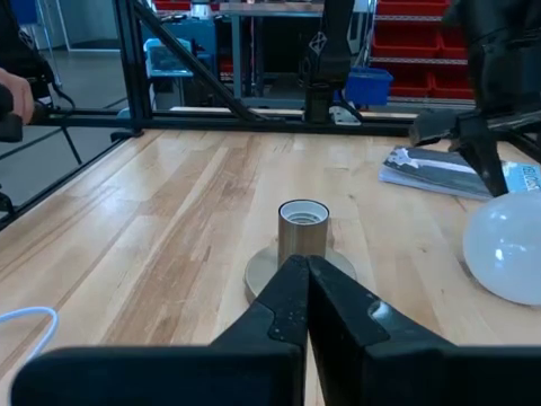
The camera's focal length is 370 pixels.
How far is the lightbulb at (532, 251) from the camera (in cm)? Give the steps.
Actual size ≈ 9.3 cm
Edge pixels: (532, 192), (532, 303)
Size in pixels = 303 − 192 = 111 px
Depth = focal length × actual size ÷ size in pixels = 370 × 9.3 ÷ 111 = 31.0 cm
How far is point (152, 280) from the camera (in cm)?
33.2
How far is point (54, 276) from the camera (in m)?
0.334
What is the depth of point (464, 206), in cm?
45.6
